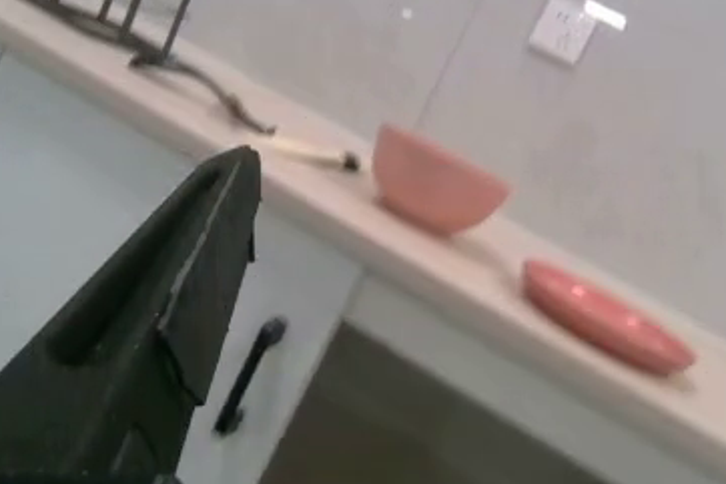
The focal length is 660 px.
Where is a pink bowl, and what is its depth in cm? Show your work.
Location: (438, 191)
Opposite edges: (374, 159), (488, 216)
Size in pixels = sqrt((488 - 374)^2 + (216 - 159)^2) = 127 px
Real size ≈ 12.3 cm
Depth = focal length * real size / size in pixels = 660 * 12.3 / 127 = 63.9 cm
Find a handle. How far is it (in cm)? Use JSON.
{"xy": [273, 330], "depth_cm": 52.4}
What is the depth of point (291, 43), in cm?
115.6
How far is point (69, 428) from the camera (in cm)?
6.7
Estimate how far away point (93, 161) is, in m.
0.565
